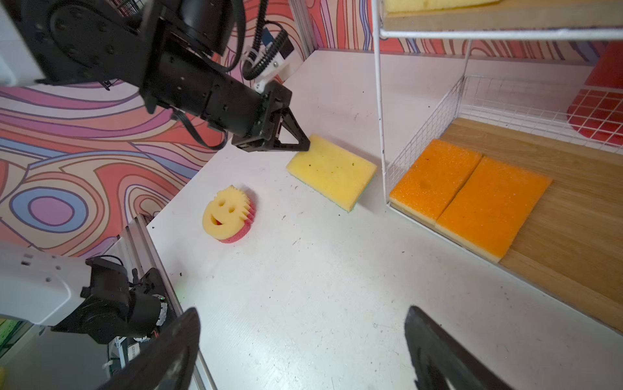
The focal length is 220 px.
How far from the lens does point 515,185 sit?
264 mm

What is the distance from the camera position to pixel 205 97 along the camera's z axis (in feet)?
0.755

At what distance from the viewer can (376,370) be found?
0.250 metres

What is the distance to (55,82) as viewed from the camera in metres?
0.168

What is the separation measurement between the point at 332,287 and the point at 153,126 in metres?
0.558

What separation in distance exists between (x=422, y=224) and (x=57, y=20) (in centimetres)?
40.6

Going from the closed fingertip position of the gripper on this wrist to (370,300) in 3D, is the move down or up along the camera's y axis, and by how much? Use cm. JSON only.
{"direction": "down", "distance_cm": 8.2}

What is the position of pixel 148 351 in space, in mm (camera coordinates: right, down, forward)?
(-48, 47, 70)

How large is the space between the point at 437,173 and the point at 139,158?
655mm

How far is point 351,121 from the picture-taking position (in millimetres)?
477

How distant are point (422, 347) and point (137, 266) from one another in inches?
23.21

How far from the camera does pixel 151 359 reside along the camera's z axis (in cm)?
6.7

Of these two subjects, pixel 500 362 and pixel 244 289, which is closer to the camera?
pixel 500 362

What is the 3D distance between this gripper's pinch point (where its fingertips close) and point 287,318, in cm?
25.1

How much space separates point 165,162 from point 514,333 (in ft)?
2.395

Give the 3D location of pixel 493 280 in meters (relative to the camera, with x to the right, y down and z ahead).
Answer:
(0.226, 0.093, 0.251)

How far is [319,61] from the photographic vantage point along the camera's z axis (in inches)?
26.56

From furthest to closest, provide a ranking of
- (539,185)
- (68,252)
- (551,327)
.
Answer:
(68,252)
(539,185)
(551,327)

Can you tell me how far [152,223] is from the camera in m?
0.559

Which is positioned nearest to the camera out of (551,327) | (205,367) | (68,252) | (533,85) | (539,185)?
(551,327)

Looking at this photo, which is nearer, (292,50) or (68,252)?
(292,50)

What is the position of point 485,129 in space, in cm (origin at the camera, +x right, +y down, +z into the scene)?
(29.1, -9.3, 33.8)

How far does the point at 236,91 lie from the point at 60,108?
18.02 inches

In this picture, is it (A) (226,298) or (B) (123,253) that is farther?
(B) (123,253)

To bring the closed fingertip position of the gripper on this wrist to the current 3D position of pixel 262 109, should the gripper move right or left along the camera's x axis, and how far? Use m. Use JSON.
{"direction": "left", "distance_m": 0.042}

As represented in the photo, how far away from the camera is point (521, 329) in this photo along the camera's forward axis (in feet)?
0.734

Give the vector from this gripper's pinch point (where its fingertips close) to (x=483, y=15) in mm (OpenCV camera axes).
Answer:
(101, -141, 23)
